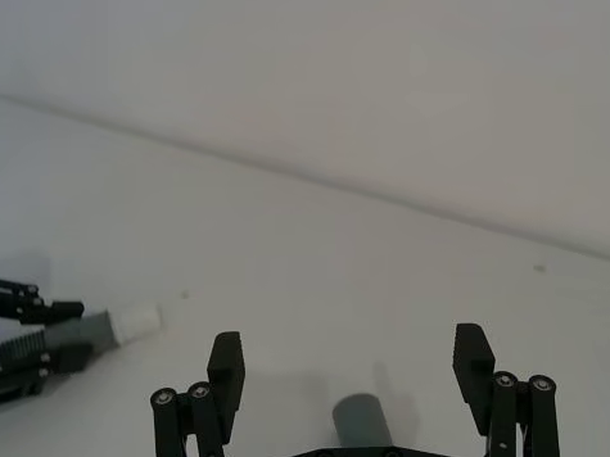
the surface at (37, 19) depth	48.7 centimetres
the surface at (262, 331) depth value	33.0 centimetres
sensor-to-surface at (608, 324) distance	34.5 centimetres
depth of the surface at (8, 448)	26.9 centimetres
the surface at (84, 334) depth estimate	30.7 centimetres
the surface at (197, 89)/the surface at (601, 86) farther from lens	the surface at (197, 89)
